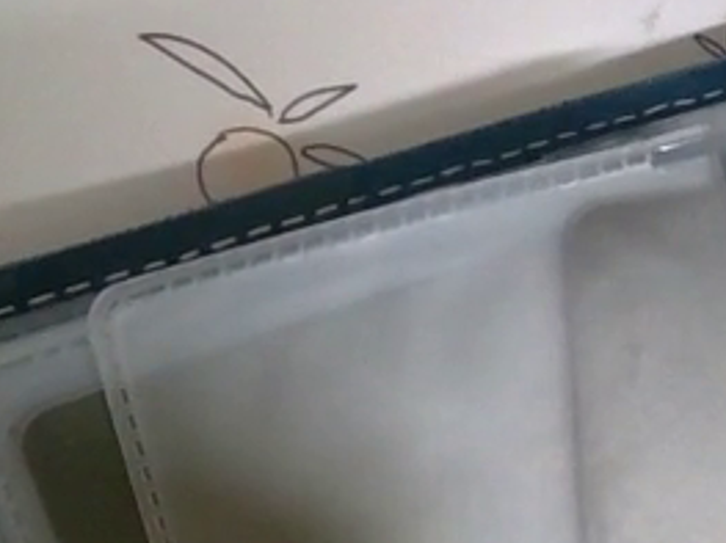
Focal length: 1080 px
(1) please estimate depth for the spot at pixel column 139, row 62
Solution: 9.1 cm
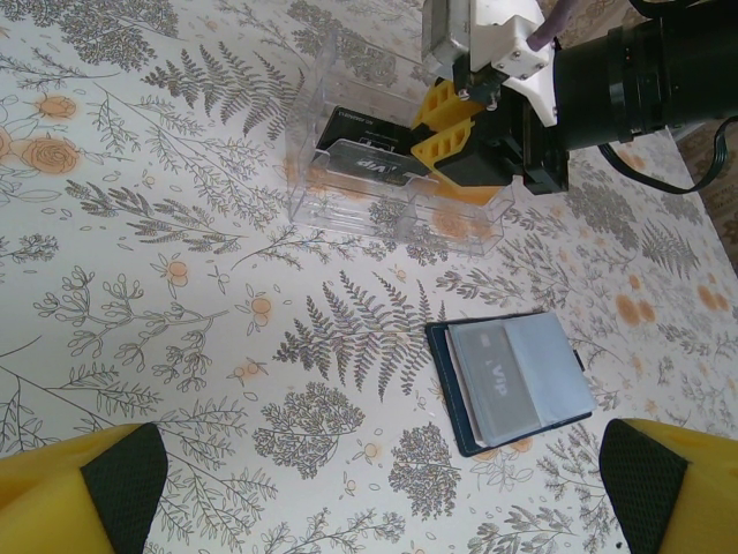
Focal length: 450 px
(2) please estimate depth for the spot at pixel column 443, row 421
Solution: 33.7 cm
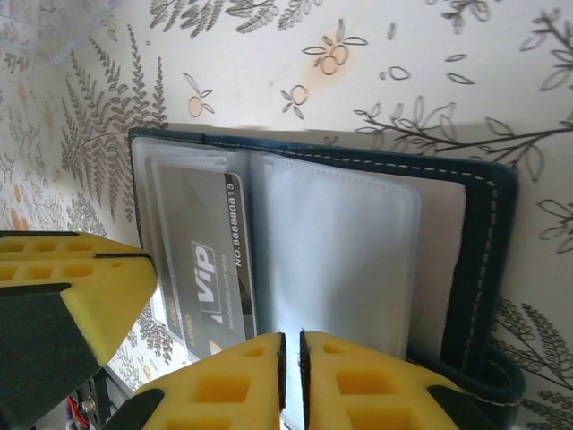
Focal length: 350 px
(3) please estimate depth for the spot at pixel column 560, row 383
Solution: 7.4 cm
